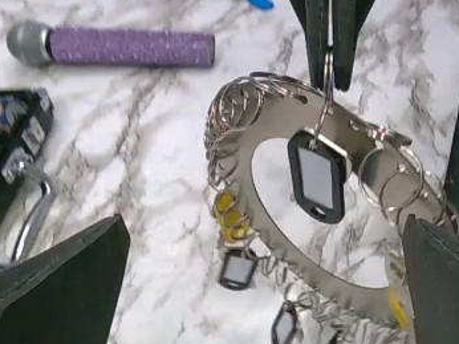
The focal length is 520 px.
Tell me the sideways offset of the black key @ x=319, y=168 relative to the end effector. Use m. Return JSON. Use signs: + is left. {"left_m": -0.018}
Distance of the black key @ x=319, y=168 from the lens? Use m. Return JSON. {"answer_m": 0.188}
